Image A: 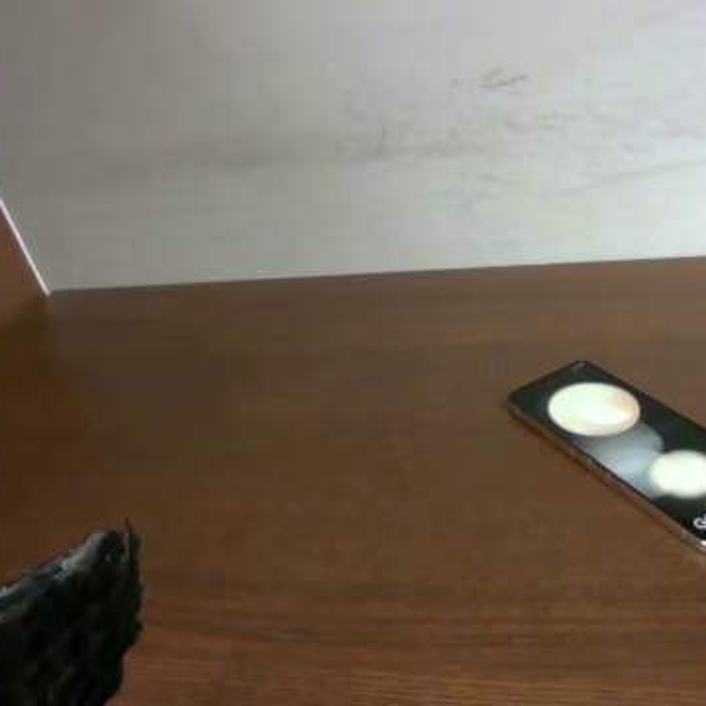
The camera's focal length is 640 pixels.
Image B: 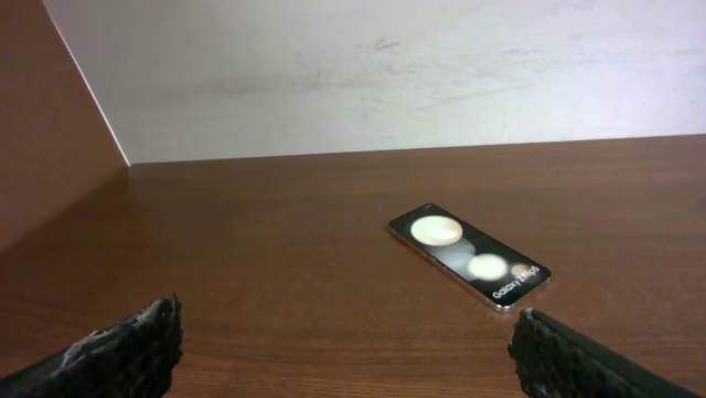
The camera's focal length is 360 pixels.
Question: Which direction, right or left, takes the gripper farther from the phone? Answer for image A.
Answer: Left.

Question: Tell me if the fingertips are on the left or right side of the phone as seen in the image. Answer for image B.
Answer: Left.

